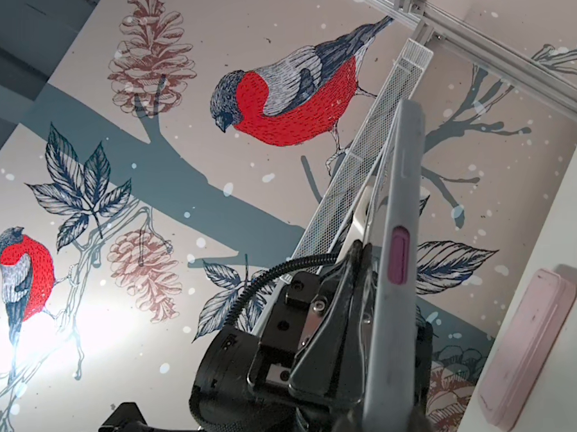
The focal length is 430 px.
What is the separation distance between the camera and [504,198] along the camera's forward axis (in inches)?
30.57

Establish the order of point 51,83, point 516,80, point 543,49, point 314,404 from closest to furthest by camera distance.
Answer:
point 314,404 < point 543,49 < point 516,80 < point 51,83

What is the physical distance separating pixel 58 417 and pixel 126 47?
0.633 m

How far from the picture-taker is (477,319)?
2.511 ft

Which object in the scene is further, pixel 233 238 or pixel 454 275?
pixel 233 238

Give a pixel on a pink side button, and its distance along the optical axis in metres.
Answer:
(396,265), 0.119 metres

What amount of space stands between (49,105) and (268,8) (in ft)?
1.465

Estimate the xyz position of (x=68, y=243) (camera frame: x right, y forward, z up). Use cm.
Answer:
(-37.9, 89.1, -4.3)

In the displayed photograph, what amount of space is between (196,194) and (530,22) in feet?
2.215

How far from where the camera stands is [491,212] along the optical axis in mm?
778

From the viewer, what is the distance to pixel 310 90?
2.798 feet

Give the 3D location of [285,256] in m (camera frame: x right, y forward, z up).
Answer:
(0.004, 0.833, -0.068)

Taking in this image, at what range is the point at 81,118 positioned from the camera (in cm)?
91.4

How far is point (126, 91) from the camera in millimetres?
907

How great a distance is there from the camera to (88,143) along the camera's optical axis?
0.907 metres

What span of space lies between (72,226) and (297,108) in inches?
17.90

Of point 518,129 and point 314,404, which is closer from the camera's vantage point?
point 314,404

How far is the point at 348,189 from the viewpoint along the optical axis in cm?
77.8
